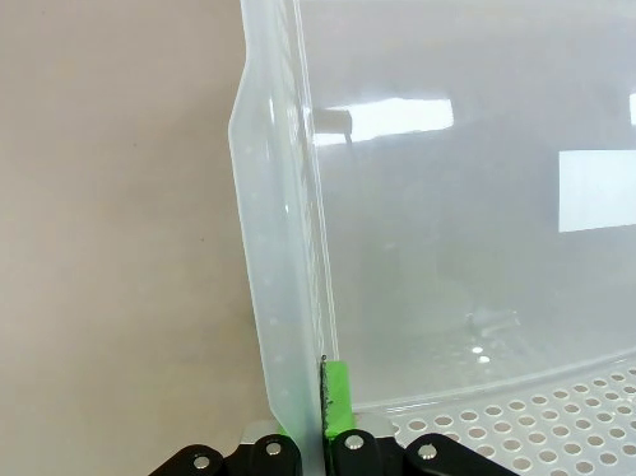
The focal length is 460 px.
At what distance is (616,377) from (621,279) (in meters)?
0.050

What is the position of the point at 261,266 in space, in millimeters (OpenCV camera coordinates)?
(-12, 6, 101)

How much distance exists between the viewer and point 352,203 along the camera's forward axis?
0.195 m

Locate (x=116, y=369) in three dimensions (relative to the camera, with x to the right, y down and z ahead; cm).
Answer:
(-10.4, 6.8, 21.6)

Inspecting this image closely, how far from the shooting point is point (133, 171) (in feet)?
0.639

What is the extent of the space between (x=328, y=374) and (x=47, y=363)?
17.9 centimetres

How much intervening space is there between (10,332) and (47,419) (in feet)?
0.188

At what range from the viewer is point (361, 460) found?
0.093m

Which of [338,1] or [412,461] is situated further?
[338,1]

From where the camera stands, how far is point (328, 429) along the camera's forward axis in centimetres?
10.8

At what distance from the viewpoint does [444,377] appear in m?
0.210

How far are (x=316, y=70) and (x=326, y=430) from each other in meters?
0.140

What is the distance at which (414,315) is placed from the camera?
0.204 metres

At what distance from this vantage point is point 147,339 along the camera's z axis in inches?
8.33

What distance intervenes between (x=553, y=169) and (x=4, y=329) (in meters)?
0.295

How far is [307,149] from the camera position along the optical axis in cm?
19.0

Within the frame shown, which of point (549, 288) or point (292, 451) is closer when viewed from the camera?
point (292, 451)

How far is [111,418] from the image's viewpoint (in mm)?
223

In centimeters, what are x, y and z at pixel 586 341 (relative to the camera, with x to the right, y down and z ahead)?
(13.8, 5.2, 20.5)

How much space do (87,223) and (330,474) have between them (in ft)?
0.533
